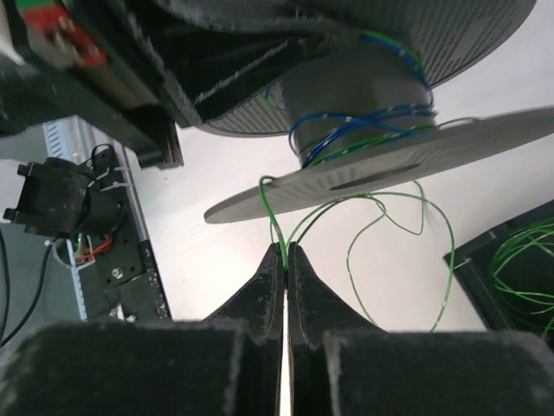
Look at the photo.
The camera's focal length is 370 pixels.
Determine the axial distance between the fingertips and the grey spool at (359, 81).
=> Approx. 3.1 in.
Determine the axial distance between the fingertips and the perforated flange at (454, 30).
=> Approx. 4.3 in.
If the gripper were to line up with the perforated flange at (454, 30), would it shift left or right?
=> Right.
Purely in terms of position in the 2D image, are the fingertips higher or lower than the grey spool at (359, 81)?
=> Lower.
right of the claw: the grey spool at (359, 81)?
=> Yes.
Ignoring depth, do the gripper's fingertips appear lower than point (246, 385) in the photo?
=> No.
